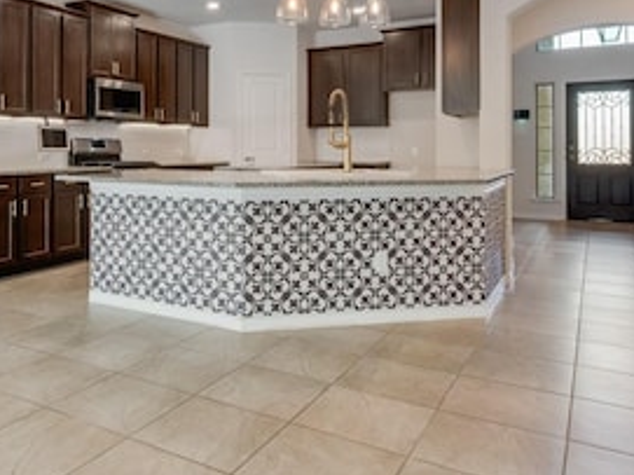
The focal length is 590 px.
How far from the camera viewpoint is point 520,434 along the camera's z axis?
2.57 metres

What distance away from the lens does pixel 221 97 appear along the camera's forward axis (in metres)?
7.61

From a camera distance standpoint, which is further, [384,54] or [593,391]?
[384,54]

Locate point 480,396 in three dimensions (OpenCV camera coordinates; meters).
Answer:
(0.66, 0.65, 2.89)

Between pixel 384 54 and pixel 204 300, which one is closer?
pixel 204 300

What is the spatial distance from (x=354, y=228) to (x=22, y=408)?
6.85ft

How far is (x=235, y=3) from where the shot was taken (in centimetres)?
627

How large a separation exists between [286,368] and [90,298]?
1781mm

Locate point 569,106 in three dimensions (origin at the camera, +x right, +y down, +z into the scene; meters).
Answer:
(3.46, -1.96, 9.05)

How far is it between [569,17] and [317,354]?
4.28 m

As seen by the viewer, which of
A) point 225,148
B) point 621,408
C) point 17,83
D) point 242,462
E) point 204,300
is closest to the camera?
point 242,462

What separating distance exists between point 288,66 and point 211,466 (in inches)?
246

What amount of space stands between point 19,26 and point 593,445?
5.02 meters

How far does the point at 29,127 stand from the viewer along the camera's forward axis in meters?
5.35

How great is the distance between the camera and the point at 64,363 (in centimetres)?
293

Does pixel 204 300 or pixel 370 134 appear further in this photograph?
pixel 370 134

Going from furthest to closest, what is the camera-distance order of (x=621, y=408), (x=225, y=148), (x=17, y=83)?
(x=225, y=148)
(x=17, y=83)
(x=621, y=408)

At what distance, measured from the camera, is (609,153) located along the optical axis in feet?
29.5

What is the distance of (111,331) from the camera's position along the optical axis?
346 cm

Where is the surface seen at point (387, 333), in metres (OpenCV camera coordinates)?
(0.35, 0.51, 3.66)

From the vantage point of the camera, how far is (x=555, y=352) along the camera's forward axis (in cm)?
353

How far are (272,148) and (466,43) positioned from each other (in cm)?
313

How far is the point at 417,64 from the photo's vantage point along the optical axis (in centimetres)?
728
